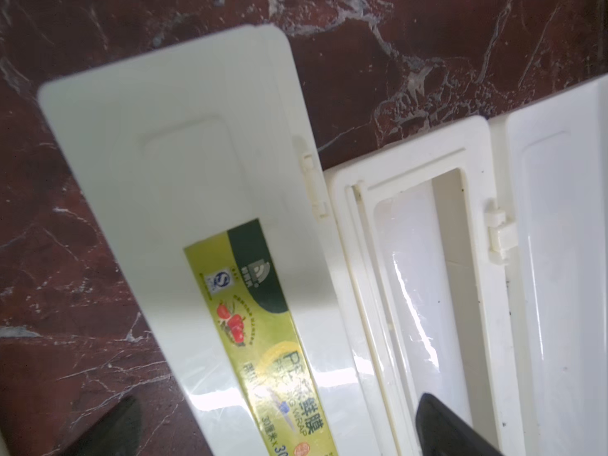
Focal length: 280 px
- How far are you from the yellow-green label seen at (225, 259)? Measure from the fingertips. Use inches.
- roughly 2.1 in
